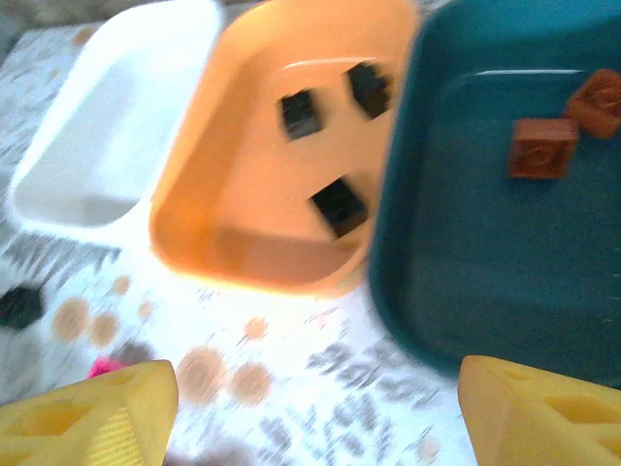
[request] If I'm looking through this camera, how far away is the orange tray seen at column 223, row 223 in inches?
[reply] 12.4 in
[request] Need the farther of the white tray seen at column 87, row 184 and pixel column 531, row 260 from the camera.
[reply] the white tray seen at column 87, row 184
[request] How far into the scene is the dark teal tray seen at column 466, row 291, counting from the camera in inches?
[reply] 9.4 in
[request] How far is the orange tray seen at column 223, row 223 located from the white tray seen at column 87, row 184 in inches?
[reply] 6.9 in
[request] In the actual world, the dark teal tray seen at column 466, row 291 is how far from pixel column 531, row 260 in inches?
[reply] 1.7 in
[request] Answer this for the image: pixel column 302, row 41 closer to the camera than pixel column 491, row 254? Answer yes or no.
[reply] no
